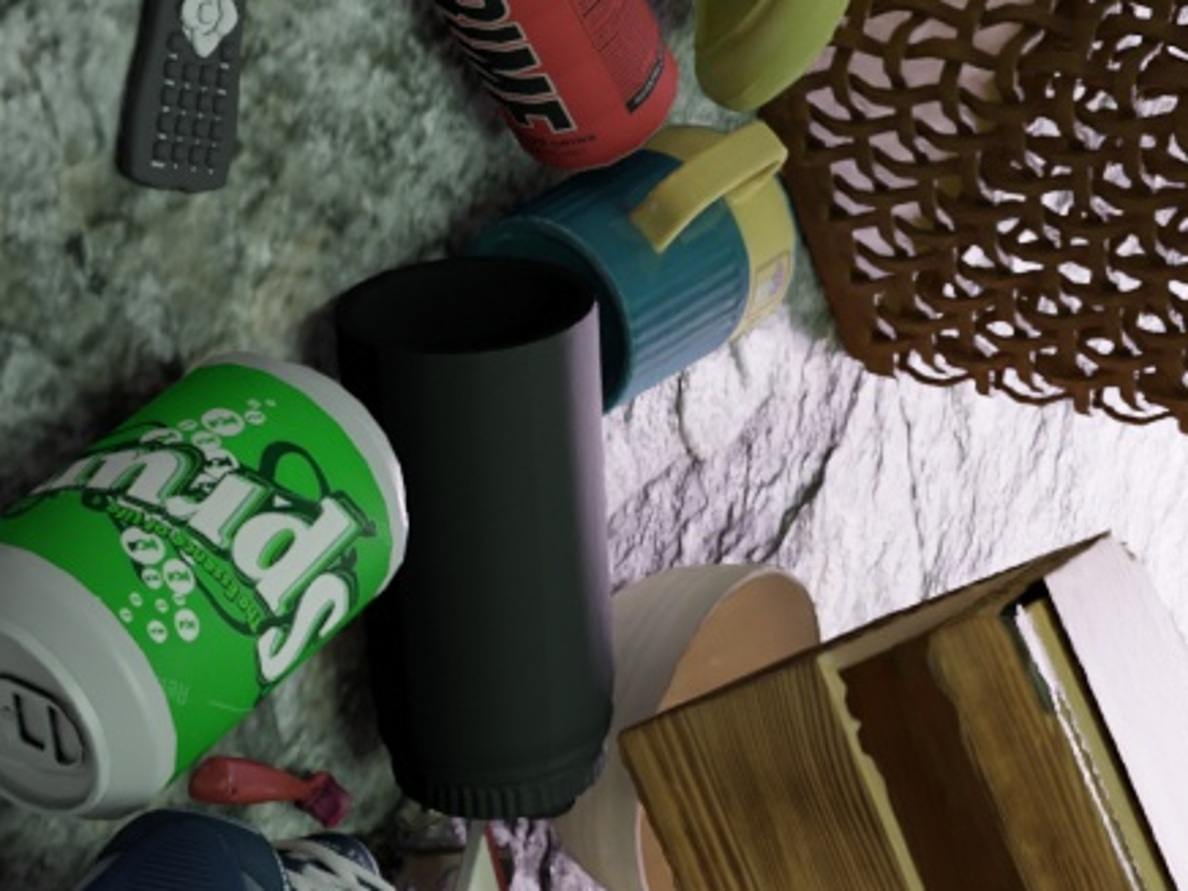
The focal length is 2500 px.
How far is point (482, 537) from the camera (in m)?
0.818
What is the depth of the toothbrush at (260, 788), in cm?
78.4
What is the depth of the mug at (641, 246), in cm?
88.8
